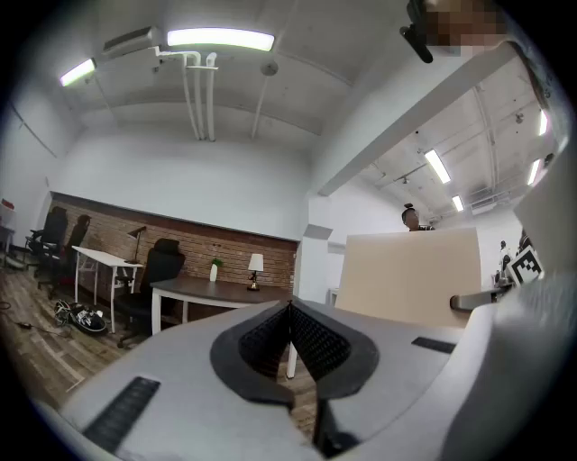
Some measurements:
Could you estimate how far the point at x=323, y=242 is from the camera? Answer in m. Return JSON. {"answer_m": 2.04}
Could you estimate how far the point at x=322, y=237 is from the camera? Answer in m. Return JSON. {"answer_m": 2.02}
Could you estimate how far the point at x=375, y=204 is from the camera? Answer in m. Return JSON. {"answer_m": 2.88}
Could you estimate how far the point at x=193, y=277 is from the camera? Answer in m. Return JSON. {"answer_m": 1.42}
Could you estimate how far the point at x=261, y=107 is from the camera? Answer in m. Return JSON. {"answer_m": 1.73}
